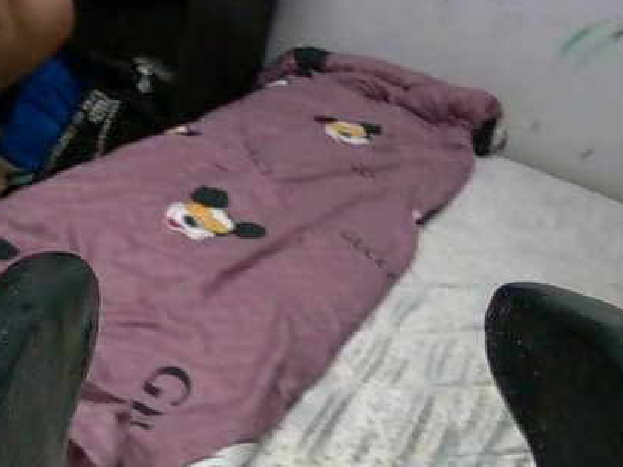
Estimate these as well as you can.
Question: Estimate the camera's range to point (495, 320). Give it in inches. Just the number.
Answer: 4.1

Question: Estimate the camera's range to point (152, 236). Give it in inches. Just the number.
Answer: 30.0

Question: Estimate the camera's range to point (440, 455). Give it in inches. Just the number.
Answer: 23.9

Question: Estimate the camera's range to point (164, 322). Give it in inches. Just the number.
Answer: 24.6

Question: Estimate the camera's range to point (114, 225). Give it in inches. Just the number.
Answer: 29.8

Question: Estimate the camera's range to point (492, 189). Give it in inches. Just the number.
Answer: 47.8

